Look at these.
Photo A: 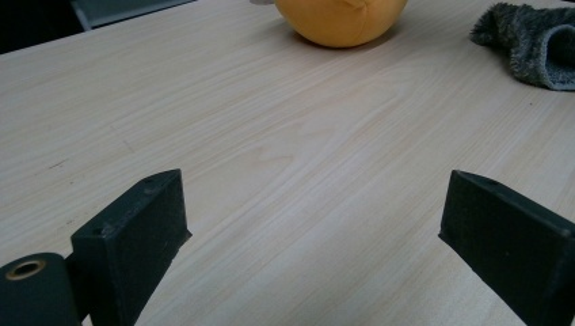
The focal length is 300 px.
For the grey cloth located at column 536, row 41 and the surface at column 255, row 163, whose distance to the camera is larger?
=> The grey cloth located at column 536, row 41 is further away.
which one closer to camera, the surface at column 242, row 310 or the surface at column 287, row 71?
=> The surface at column 242, row 310, it seems.
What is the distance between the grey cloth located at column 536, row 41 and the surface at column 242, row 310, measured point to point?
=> Straight line: 0.305 metres.
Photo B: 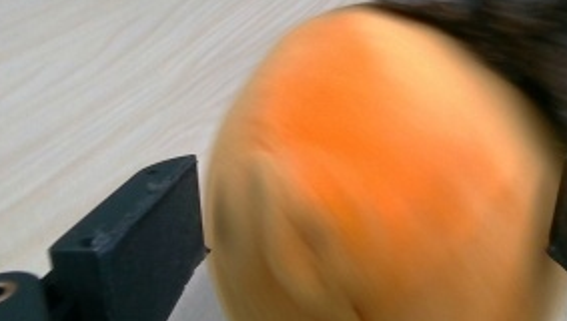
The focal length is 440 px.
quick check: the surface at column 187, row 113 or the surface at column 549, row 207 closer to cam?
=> Closer: the surface at column 549, row 207
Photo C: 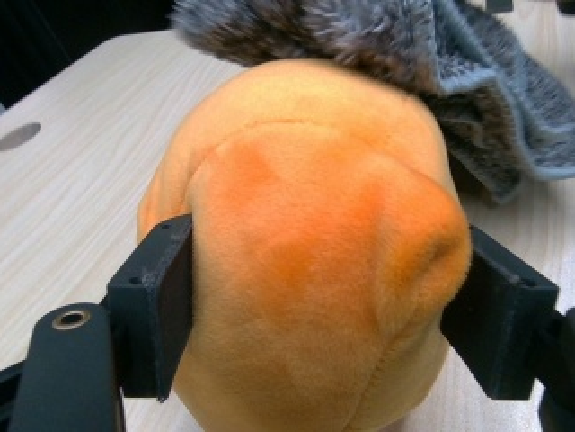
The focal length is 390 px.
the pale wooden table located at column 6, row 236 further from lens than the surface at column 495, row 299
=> yep
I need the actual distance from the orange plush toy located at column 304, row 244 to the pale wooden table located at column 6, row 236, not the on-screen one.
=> Just about 0.291 metres.
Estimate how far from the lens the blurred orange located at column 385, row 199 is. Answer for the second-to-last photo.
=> Close to 0.099 metres.
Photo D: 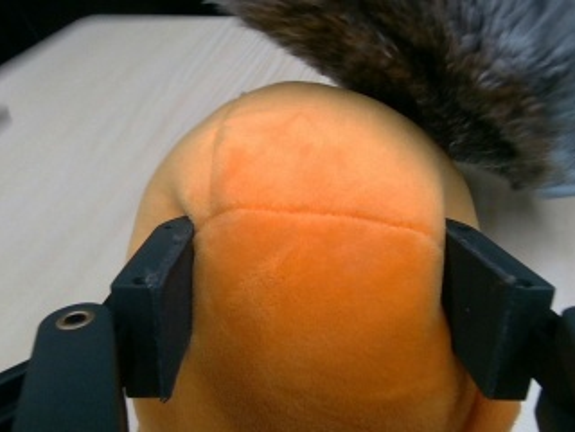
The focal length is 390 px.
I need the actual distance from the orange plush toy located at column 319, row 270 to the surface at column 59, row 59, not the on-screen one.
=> Looks like 0.502 metres.
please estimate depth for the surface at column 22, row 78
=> Maybe 0.432 metres.
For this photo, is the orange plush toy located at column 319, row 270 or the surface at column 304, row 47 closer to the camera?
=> The orange plush toy located at column 319, row 270 is nearer the lens.
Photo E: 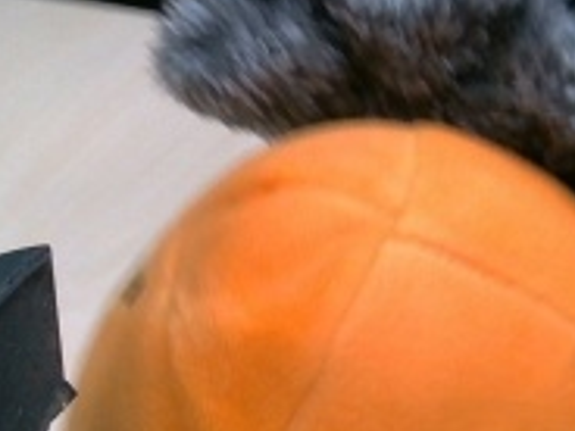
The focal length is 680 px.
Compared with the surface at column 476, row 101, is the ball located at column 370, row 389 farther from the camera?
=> nope
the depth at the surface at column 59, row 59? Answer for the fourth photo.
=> About 0.452 metres from the camera.
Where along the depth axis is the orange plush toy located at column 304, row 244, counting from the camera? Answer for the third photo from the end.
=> Somewhere near 0.073 metres.
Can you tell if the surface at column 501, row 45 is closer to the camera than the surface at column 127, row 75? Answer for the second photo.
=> yep
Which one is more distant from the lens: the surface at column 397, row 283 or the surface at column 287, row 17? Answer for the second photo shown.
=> The surface at column 287, row 17 is farther.
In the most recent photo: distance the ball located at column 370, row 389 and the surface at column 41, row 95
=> Straight line: 0.370 metres.
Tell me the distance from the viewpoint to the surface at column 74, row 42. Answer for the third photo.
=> Estimated at 1.271 metres.
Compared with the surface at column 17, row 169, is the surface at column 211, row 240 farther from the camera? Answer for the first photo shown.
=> nope
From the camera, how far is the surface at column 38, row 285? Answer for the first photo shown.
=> Roughly 0.051 metres.
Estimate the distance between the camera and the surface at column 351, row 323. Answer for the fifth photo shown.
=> I'd say 0.081 metres.
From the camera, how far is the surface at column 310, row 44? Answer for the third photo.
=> Maybe 0.108 metres.
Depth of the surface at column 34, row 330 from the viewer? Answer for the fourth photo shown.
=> Roughly 0.204 metres from the viewpoint.
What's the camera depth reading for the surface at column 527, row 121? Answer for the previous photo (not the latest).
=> Roughly 0.123 metres from the viewpoint.
